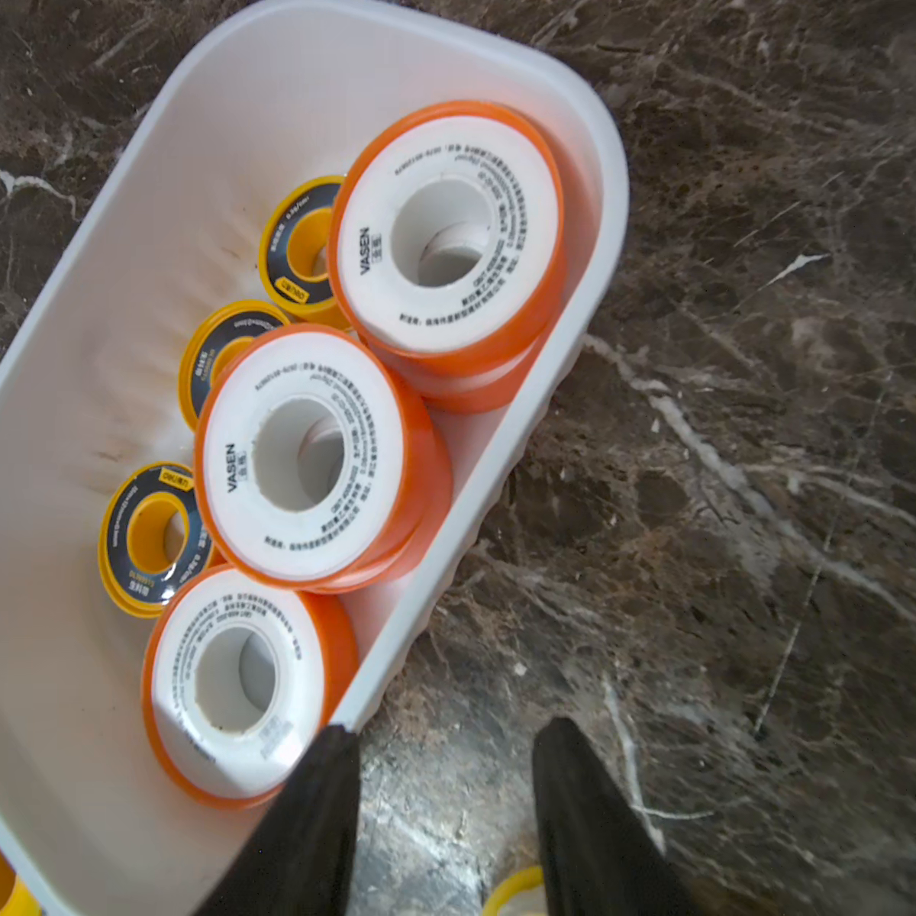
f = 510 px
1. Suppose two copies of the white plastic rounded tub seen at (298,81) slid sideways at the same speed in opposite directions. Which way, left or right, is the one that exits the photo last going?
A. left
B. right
B.
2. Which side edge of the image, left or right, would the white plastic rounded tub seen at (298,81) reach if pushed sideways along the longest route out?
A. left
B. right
B.
